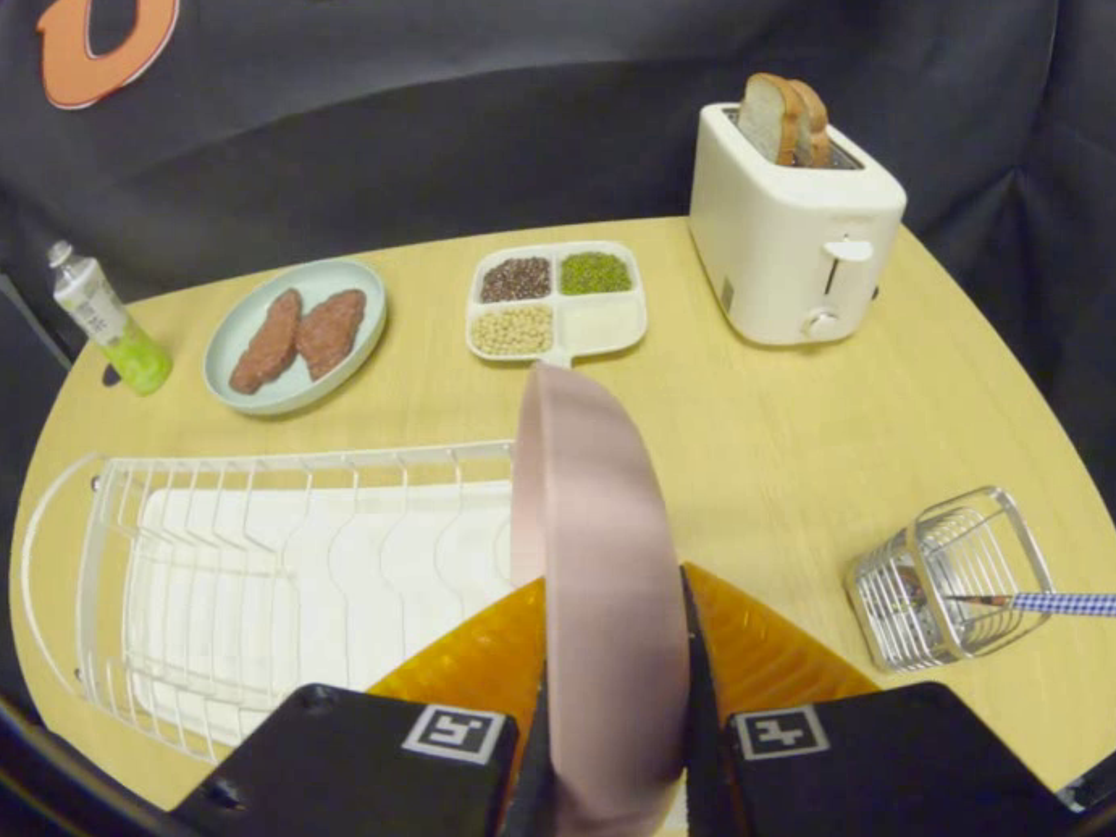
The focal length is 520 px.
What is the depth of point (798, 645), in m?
0.092
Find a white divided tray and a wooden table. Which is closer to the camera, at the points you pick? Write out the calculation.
White divided tray: pixel (556, 304), depth: about 47.5 cm
Wooden table: pixel (777, 456), depth: about 36.1 cm
Comparison: 36.1 < 47.5
Closer to the camera: wooden table
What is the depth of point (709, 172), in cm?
43.1
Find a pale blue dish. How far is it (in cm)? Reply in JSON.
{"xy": [296, 335], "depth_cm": 44.5}
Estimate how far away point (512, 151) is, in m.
0.554
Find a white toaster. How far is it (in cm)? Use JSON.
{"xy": [797, 222], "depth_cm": 32.7}
